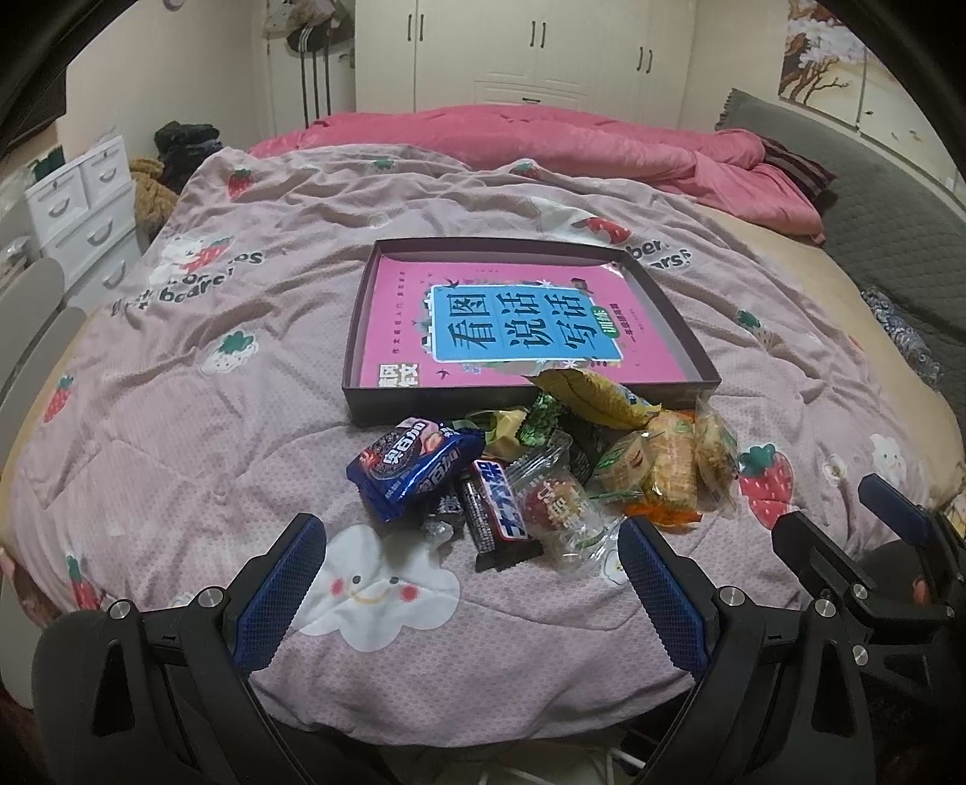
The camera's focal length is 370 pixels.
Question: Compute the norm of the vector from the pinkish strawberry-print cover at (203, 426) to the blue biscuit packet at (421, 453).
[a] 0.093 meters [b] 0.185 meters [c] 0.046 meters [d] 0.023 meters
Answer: [b] 0.185 meters

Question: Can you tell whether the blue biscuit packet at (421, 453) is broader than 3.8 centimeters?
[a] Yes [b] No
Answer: [a] Yes

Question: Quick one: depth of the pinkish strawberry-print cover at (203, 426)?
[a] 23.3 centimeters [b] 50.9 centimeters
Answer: [a] 23.3 centimeters

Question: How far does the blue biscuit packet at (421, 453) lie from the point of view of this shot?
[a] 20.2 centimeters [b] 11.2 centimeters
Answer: [a] 20.2 centimeters

